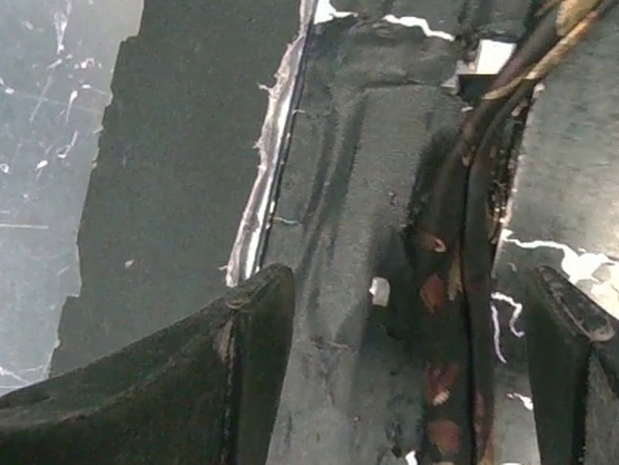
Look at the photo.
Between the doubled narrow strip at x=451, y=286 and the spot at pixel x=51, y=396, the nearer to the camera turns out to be the spot at pixel x=51, y=396.
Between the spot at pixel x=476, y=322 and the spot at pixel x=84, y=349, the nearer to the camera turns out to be the spot at pixel x=476, y=322.
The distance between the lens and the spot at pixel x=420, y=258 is 19.2 centimeters.
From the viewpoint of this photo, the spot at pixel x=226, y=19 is 20.5 centimeters away.
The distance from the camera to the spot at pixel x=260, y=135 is 20.3 centimeters.
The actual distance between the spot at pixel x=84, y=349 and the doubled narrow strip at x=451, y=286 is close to 11.5 centimeters.
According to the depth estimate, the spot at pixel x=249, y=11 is 20.2 centimeters from the camera.
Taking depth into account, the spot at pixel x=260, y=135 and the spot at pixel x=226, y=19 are 3.6 centimeters apart.
